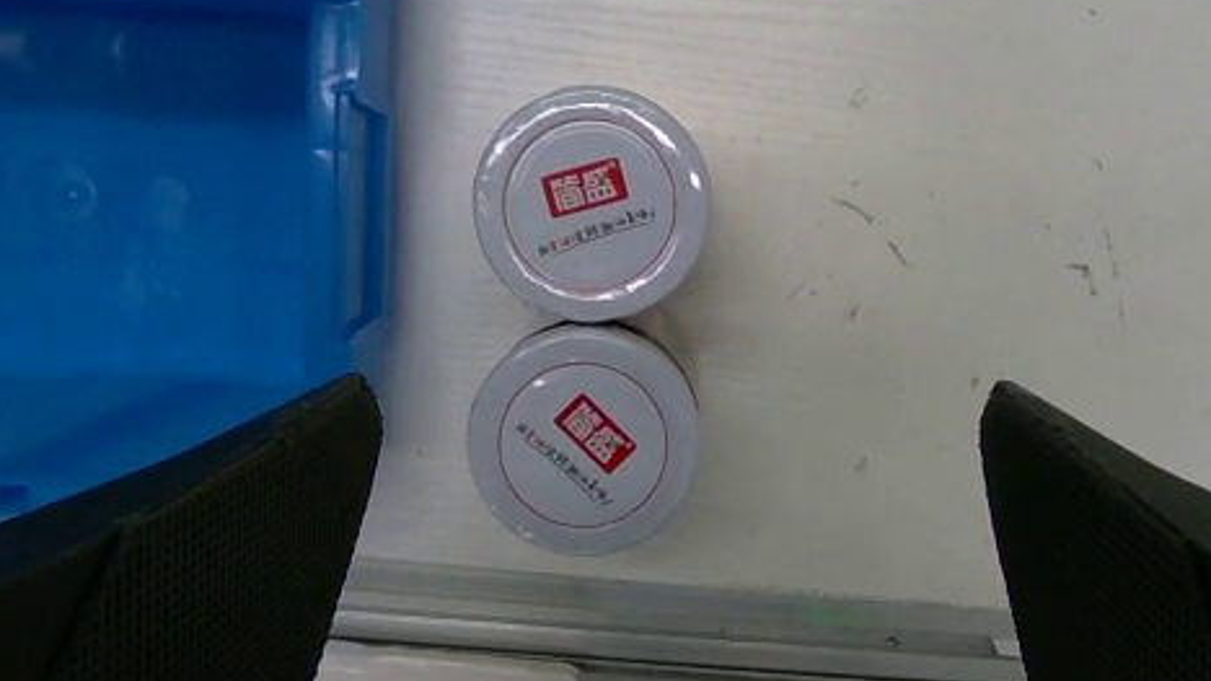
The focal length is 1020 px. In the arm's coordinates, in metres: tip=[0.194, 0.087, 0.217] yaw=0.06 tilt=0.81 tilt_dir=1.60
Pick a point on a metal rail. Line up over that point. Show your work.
Metal rail: at (888, 666)
Spot straight below the gripper: (684, 289)
Gap right in the image ≈ 0.078 m
Gap up in the image ≈ -0.143 m
Image right, in the arm's axes = (cos(yaw), sin(yaw)) = (cos(0.06), sin(0.06)) = (0.998, 0.060)
Image up, in the arm's axes = (-sin(yaw), cos(yaw)) = (-0.060, 0.998)
Move = gap right × image right + gap up × image up = 0.078 × (0.998, 0.060) + (-0.143) × (-0.060, 0.998) = (0.086, -0.138) m
Goal = tip + move = (0.194, 0.087) + (0.086, -0.138) = (0.280, -0.051) m
Distance to move = √(0.086² + (-0.138)²) = 0.163 m
Lined up to begin with (within 0.02 m)? 0.163 ≥ 0.02, so no
